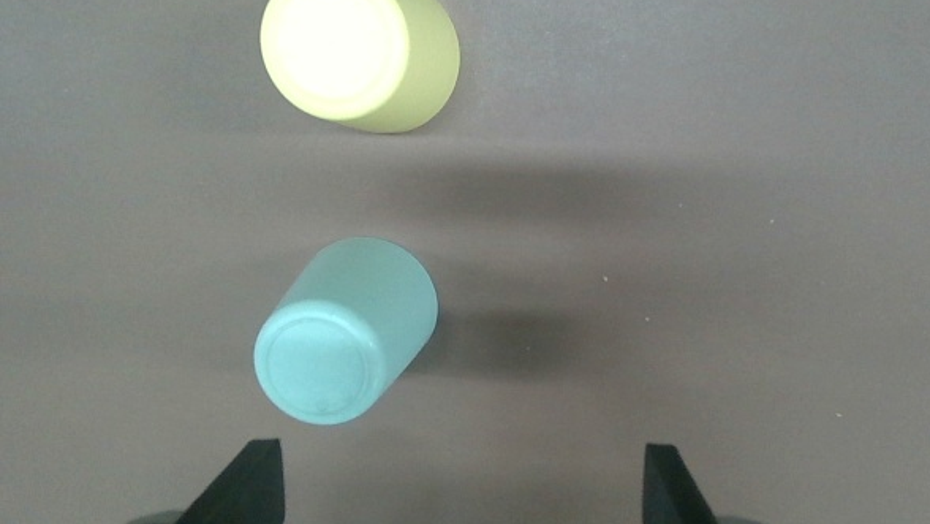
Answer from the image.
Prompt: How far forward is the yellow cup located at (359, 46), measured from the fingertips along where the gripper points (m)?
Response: 0.076 m

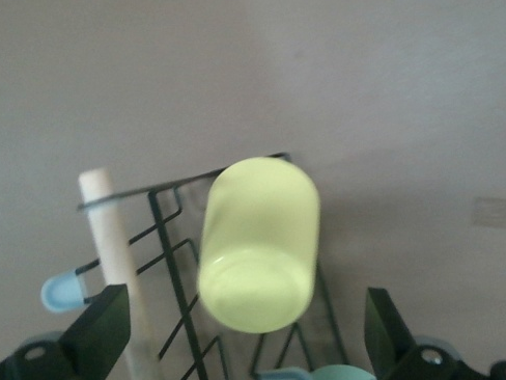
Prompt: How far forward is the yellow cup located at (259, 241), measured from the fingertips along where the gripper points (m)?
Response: 0.033 m

